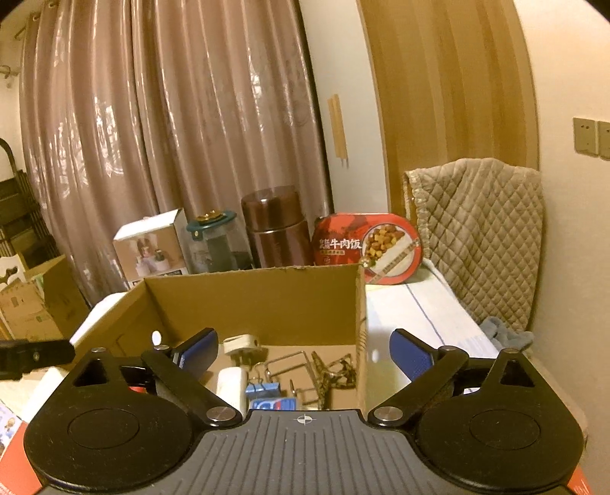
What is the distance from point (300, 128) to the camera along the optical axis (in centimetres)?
130.3

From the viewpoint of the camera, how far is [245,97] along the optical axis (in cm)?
118.5

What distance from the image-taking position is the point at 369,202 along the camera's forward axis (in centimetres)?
76.2

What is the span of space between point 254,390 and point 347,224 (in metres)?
0.335

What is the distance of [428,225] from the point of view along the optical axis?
0.558 meters

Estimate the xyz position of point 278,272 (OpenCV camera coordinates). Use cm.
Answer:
(-3.2, 1.3, 35.9)

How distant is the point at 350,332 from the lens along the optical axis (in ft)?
1.247

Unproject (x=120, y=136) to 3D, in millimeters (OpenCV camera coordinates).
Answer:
(-983, -682, 1189)

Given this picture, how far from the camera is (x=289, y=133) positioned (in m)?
1.316

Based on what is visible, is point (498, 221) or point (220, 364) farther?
point (498, 221)

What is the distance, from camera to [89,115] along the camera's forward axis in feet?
3.630

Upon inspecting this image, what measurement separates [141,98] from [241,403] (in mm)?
1449

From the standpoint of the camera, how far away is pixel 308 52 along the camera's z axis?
1094 millimetres

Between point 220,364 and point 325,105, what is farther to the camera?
point 325,105

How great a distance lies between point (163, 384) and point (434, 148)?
2.149 feet

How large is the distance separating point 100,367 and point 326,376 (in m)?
0.305

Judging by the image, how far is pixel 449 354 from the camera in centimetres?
8.1

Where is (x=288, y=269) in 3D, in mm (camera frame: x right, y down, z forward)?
(-18, 8, 354)

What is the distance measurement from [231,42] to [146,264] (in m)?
1.217

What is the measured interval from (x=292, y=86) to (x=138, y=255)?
115.0 cm

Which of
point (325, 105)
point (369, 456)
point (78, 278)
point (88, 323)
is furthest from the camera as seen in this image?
point (78, 278)

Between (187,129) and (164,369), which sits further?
(187,129)

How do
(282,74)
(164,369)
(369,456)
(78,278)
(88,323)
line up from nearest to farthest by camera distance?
(369,456)
(164,369)
(88,323)
(282,74)
(78,278)
